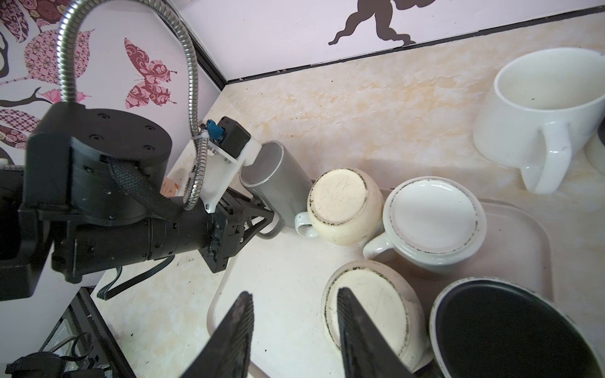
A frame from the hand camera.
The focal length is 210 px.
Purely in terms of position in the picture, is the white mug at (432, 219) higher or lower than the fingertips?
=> higher
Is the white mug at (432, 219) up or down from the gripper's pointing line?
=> down
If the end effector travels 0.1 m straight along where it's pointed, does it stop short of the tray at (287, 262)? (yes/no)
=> yes
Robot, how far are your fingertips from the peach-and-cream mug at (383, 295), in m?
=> 0.116 m
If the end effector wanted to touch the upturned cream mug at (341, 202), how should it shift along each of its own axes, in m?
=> right: 0.055 m, down: 0.038 m, forward: 0.135 m
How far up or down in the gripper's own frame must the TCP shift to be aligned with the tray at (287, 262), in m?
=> down: 0.168 m
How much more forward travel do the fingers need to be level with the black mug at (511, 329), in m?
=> 0.016 m
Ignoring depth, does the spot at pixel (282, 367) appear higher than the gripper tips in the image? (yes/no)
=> no
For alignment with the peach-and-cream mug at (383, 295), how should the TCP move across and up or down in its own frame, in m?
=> right: 0.076 m, down: 0.070 m
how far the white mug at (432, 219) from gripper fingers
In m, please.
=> 0.164 m
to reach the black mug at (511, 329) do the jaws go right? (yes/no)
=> yes
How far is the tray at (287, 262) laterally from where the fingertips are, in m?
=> left: 0.007 m
